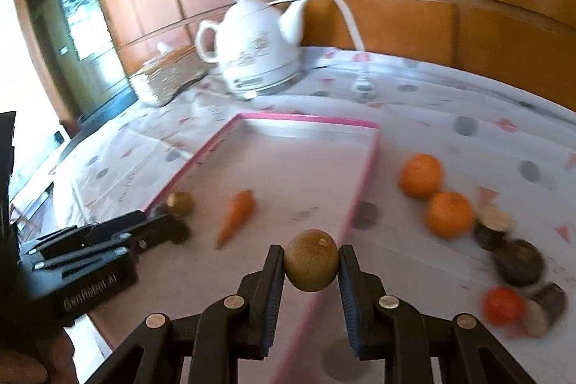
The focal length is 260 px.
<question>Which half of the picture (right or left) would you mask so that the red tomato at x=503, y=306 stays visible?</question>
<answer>Left</answer>
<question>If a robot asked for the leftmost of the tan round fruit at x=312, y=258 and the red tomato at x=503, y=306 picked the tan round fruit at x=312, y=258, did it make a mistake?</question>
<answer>No</answer>
